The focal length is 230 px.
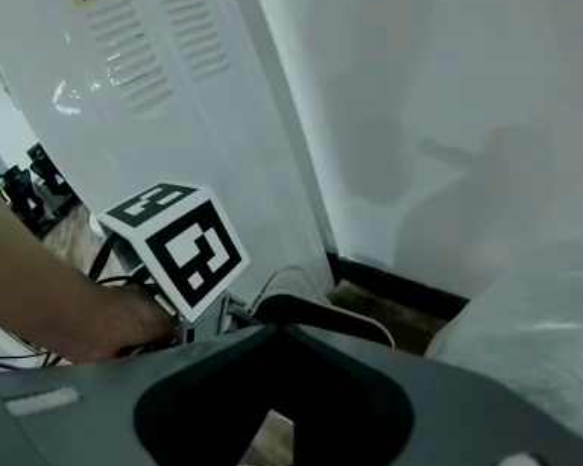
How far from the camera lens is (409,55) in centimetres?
17.5

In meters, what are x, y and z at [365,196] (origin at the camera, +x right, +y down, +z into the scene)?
(0.120, -0.059, 0.360)

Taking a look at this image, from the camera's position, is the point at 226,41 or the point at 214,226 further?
the point at 226,41

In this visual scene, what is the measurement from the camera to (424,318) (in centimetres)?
45.7

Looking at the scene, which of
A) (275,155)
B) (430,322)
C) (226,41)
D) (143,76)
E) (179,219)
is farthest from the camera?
(430,322)

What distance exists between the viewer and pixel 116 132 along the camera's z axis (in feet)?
0.588

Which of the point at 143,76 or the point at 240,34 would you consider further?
the point at 240,34

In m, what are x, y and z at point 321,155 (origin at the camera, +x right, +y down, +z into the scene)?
(0.048, -0.124, 0.354)

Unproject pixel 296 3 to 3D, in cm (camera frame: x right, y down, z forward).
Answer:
(0.7, -26.4, 19.3)

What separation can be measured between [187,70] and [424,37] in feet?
0.796

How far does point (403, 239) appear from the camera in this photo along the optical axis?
37.2 cm

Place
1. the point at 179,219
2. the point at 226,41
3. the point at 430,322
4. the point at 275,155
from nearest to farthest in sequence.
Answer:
the point at 179,219
the point at 226,41
the point at 275,155
the point at 430,322

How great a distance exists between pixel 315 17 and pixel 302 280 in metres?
0.439

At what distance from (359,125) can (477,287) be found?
1.099 feet

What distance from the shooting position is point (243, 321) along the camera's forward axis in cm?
18.8

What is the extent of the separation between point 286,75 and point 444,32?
206mm

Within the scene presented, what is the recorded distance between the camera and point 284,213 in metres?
0.375

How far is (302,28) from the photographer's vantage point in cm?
21.4

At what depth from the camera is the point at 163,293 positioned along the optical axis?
0.127 metres

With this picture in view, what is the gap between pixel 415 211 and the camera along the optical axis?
315mm

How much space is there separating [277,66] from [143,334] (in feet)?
1.109

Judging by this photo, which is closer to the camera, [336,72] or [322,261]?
[336,72]

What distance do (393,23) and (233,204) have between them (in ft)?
0.921
